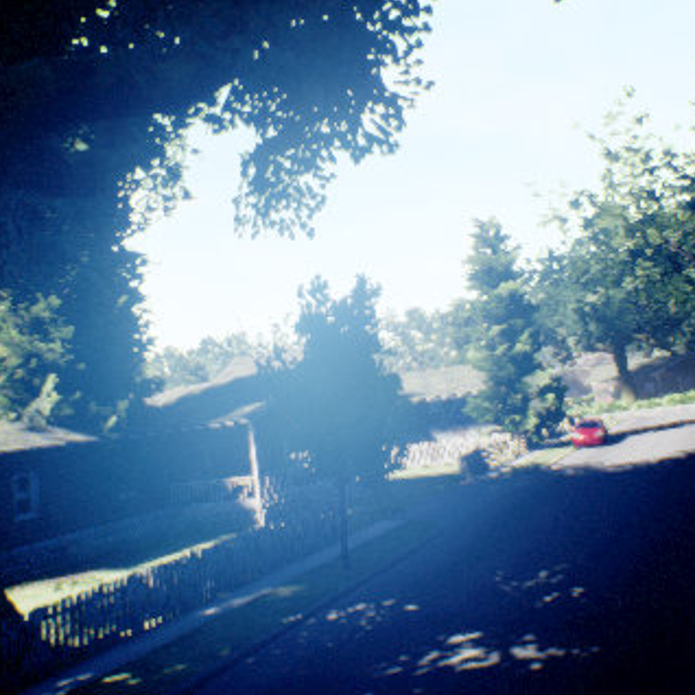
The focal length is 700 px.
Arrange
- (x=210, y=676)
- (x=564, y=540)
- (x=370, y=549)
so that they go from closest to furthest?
(x=210, y=676) < (x=564, y=540) < (x=370, y=549)

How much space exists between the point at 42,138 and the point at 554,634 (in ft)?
47.5

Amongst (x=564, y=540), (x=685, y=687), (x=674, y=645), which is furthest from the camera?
(x=564, y=540)

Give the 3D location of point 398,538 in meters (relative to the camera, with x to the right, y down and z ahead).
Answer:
(1.56, 5.79, 22.32)

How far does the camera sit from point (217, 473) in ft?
117

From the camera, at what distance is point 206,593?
1804cm

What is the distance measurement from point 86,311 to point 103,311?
0.76 metres

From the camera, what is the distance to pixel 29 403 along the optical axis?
30580mm

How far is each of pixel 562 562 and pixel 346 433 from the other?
6.02 metres

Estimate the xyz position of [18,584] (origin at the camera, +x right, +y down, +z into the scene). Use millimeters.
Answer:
(-10995, 7791, 24147)

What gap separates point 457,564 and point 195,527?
16819 mm

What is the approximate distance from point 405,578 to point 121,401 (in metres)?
16.0

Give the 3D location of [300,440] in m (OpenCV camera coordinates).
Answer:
(-1.21, 2.28, 18.05)

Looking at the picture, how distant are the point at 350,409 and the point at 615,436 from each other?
36.6m

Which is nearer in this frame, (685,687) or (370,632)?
(685,687)

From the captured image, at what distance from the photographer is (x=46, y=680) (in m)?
13.3

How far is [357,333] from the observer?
18218 millimetres

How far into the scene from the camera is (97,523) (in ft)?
94.3

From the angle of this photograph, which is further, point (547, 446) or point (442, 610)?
point (547, 446)

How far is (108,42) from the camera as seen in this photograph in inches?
910

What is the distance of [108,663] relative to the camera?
13.9 m

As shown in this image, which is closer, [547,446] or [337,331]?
[337,331]

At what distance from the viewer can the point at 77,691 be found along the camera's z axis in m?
12.5
